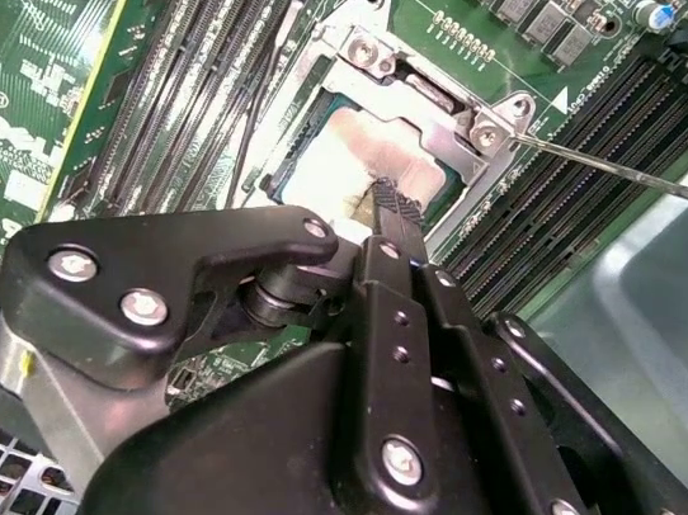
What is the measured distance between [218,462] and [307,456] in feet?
0.04

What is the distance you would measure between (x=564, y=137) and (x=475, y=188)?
0.03m

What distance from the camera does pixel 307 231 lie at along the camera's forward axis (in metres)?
0.11

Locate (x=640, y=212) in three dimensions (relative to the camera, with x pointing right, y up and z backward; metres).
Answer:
(0.104, 0.016, -0.176)

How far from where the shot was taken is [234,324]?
10.5cm

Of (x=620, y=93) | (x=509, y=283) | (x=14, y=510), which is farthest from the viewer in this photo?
(x=14, y=510)

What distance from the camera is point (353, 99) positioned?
14.9cm

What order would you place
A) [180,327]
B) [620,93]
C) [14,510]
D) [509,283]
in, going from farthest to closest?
[14,510] → [509,283] → [620,93] → [180,327]

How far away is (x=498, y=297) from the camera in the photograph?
0.636ft

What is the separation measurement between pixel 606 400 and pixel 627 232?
6.2 centimetres

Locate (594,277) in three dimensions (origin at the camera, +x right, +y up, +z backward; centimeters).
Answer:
(9.3, -0.7, -18.5)

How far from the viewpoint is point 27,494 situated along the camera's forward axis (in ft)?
0.75

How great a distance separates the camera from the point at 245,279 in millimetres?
109

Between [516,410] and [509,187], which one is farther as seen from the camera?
[509,187]

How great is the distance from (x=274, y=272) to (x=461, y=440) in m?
0.05

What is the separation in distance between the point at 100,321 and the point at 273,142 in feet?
0.35

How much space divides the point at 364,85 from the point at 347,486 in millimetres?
117

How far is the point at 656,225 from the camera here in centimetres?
17.4

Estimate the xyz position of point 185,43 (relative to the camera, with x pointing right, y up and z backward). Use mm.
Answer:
(-46, 62, -145)

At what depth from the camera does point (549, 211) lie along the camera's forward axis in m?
0.17

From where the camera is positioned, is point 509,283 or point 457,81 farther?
point 509,283

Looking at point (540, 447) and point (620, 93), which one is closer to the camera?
point (540, 447)

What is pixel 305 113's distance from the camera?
155mm
